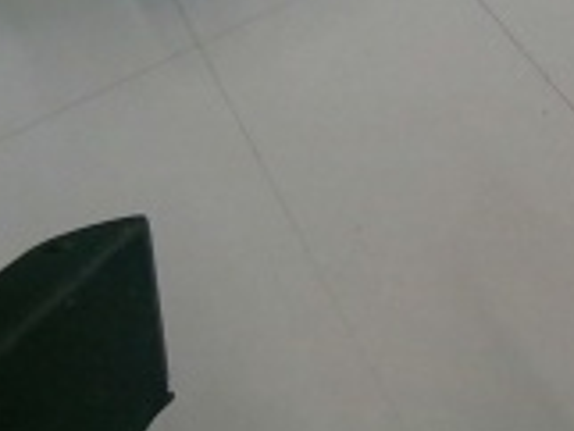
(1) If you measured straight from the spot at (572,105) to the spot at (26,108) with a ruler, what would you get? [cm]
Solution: ~18.7 cm
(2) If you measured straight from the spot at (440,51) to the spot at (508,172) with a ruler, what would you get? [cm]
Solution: ~5.4 cm
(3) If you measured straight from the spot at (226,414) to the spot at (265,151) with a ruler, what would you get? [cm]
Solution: ~8.4 cm
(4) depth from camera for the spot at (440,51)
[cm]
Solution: ~25.5 cm
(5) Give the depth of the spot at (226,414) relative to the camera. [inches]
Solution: ~8.4 in
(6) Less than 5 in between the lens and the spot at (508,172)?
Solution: no
